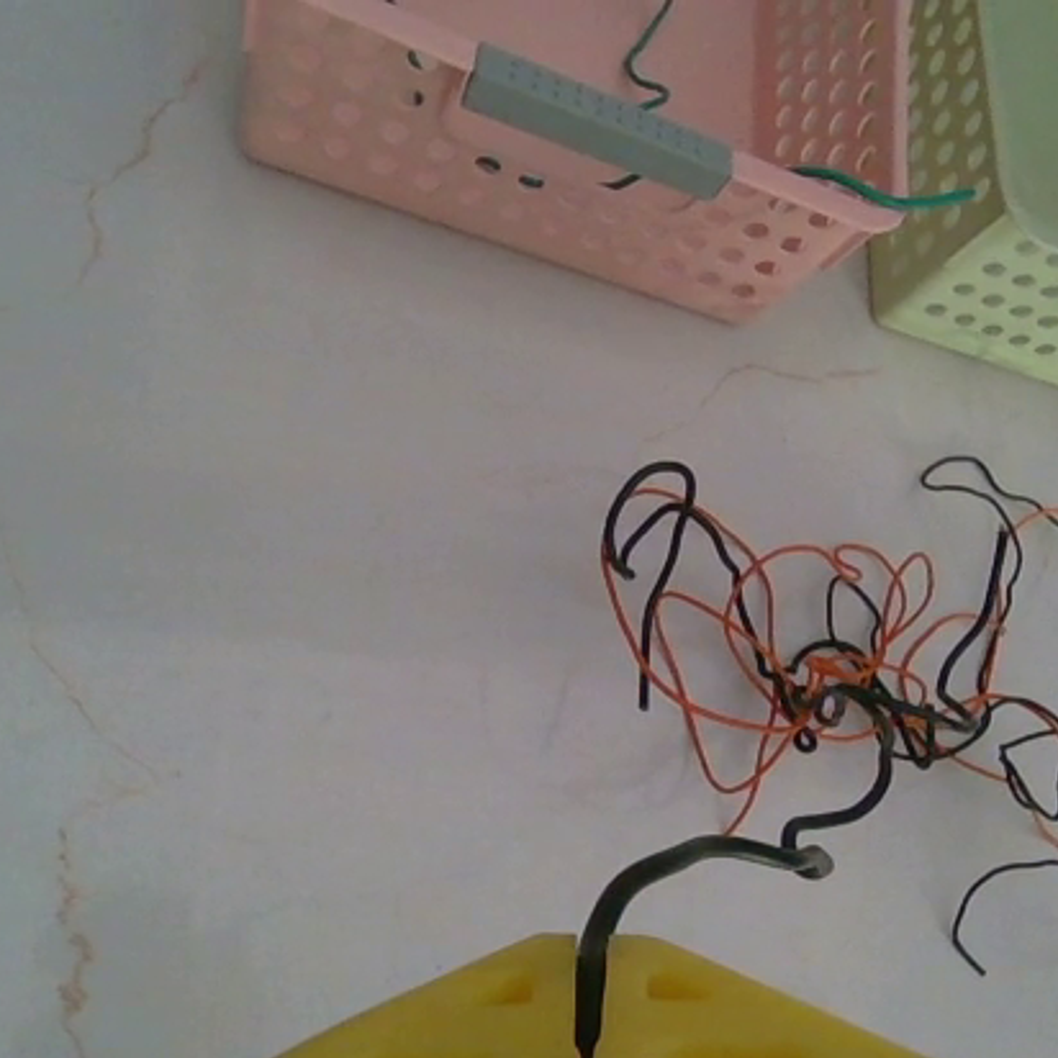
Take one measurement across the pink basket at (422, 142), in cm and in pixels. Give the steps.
Real size: about 21.0 cm
Opposite edges: (252, 161), (905, 161)
Apparent size = 905 - 252 = 653 px
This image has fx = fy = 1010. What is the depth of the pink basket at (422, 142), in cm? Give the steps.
Depth = focal length * real size / apparent size = 1010 * 21.0 / 653 = 32.5 cm
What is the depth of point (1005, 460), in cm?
42.6
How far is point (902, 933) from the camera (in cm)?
34.0
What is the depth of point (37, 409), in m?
0.277
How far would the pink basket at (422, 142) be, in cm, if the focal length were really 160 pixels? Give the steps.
Depth = focal length * real size / apparent size = 160 * 21.0 / 653 = 5.1 cm
